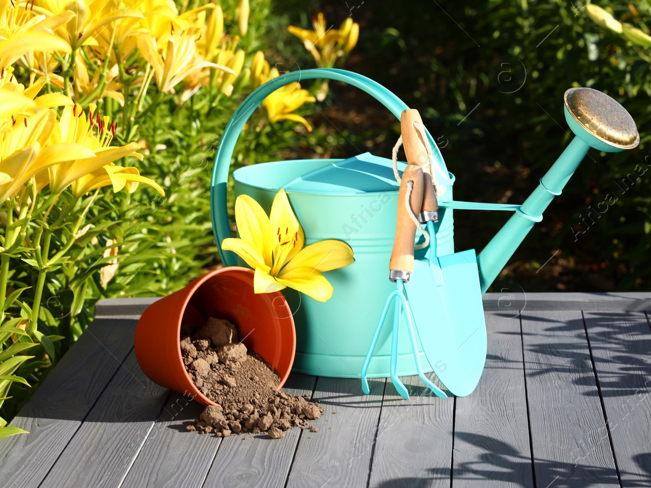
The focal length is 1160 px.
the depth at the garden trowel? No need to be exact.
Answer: 39 inches
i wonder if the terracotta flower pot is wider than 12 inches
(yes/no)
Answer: no
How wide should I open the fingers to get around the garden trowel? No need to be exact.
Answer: 2 inches
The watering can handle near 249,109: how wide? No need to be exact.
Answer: 7 inches
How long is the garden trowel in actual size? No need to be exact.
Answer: 10 inches
